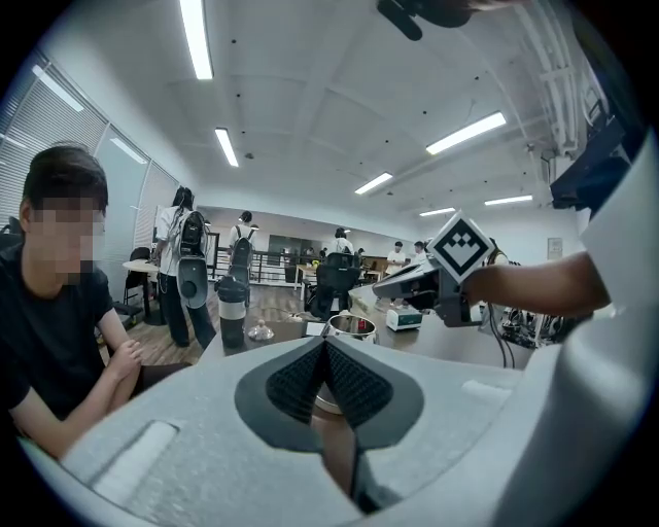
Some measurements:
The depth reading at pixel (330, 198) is 15.7 feet.
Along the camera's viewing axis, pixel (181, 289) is 3.4 feet out.
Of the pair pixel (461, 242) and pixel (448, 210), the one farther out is pixel (448, 210).
